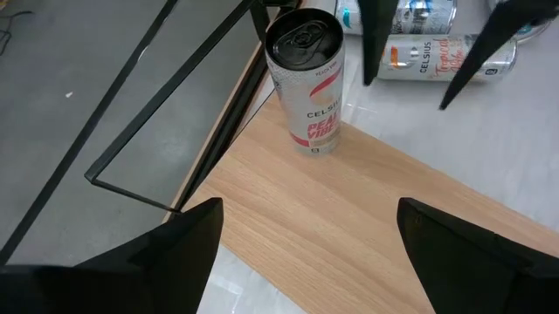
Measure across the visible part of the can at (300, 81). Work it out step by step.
Actual size ≈ 5.1 cm
Edge pixels: (272, 81), (342, 81)
Apparent size = 342 - 272 = 70 px
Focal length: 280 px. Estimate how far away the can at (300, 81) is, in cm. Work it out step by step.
Depth = focal length × actual size / apparent size = 280 × 5.1 / 70 = 20.4 cm
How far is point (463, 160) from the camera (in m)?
0.344
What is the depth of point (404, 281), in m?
0.266
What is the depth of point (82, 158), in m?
1.433
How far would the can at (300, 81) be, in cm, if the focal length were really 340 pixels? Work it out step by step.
Depth = focal length × actual size / apparent size = 340 × 5.1 / 70 = 24.8 cm
